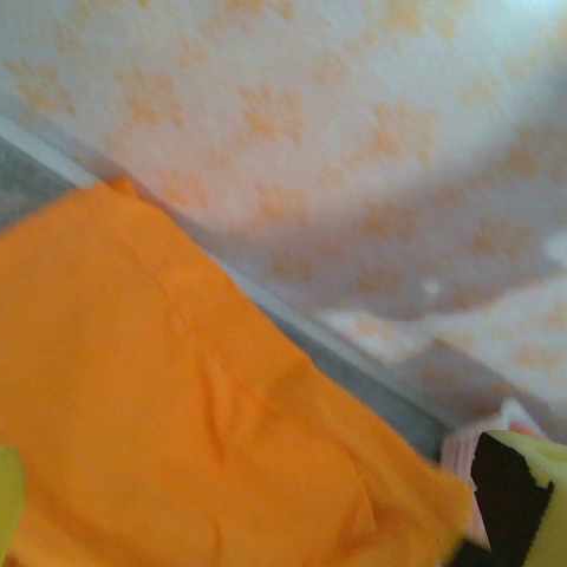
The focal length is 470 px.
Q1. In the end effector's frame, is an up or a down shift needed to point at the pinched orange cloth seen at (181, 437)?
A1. The gripper should go down.

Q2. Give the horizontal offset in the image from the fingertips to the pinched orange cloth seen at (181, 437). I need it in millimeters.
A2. Probably 53 millimeters to the left.

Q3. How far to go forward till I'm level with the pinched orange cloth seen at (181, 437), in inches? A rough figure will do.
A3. I'd say 9 inches.

